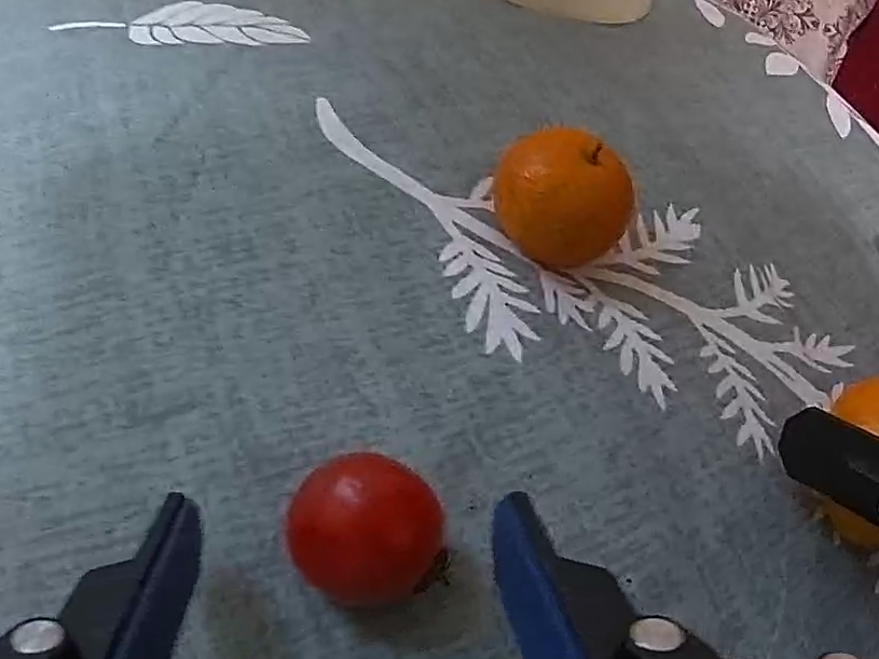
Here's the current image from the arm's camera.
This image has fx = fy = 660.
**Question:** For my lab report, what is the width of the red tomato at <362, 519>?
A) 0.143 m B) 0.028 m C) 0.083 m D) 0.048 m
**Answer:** B

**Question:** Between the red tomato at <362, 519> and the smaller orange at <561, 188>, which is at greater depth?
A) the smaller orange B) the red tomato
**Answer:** A

